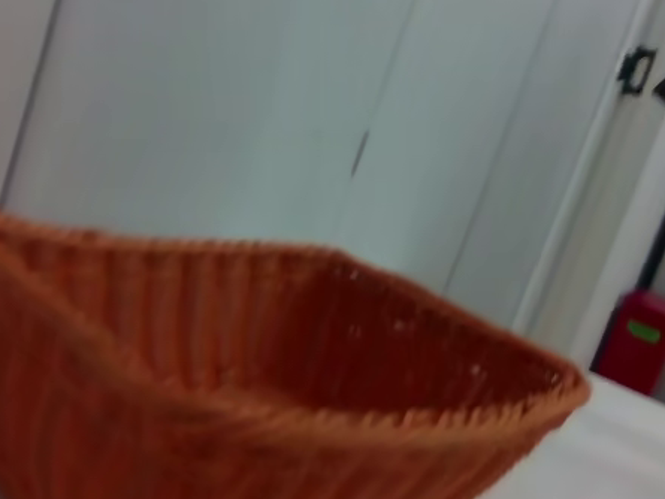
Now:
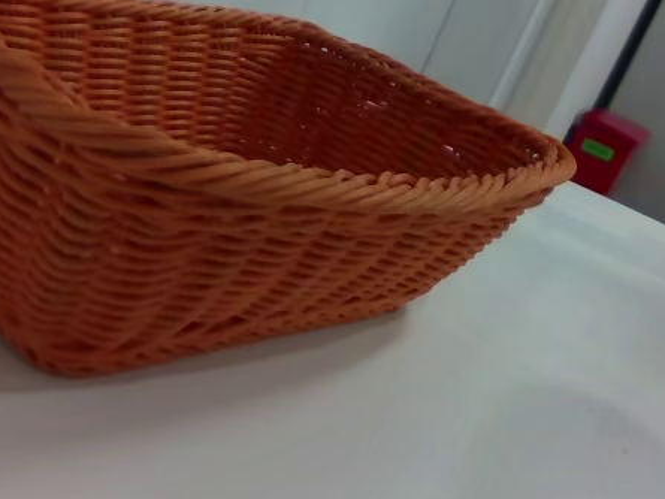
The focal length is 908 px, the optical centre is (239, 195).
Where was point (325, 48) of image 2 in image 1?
[354, 275]
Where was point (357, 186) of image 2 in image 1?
[385, 429]
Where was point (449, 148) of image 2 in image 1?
[473, 369]
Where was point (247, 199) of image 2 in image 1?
[287, 449]
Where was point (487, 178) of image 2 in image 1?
[507, 408]
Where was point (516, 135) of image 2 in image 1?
[534, 359]
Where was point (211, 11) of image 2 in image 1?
[250, 245]
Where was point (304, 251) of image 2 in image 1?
[339, 487]
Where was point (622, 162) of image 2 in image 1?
out of view
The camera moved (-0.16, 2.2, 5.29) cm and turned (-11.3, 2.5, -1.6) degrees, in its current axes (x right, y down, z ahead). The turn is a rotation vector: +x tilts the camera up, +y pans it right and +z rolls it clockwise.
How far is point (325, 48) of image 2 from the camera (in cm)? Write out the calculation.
Match in image 1: (354, 275)
Lens distortion: small
Without the rotation = (354, 275) rotated by (11.3, -2.5, 1.6) degrees = (314, 98)
Shift in y = 98 - 48 = 50 px
Pixels from centre = 98 - 195 = -97 px
Depth = (focal length · move down - pixels from centre · move ahead) / shift = (908 · 2.2 - (-97) · 5.29) / 50 = (1997.6 - (-513.13)) / 50 = 2510.73 / 50 = 50.2 cm
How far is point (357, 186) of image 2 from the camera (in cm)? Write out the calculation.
Match in image 1: (385, 429)
Lens distortion: small
Without the rotation = (385, 429) rotated by (11.3, -2.5, 1.6) degrees = (337, 247)
Shift in y = 247 - 186 = 61 px
Pixels from centre = 247 - 195 = 52 px
Depth = (focal length · move down - pixels from centre · move ahead) / shift = (908 · 2.2 - 52 · 5.29) / 61 = (1997.6 - 275.08) / 61 = 1722.52 / 61 = 28.2 cm
